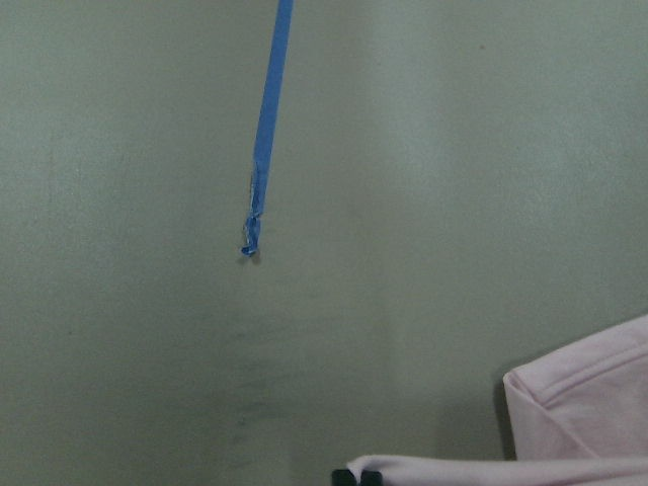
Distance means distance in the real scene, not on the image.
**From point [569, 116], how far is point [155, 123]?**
0.232 m

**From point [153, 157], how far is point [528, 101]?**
0.211 m

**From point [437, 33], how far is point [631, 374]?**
0.211 m

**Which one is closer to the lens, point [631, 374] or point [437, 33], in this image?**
point [631, 374]

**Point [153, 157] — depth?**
0.266 m

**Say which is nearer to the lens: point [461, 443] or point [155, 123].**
point [461, 443]

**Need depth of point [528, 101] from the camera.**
0.260 m

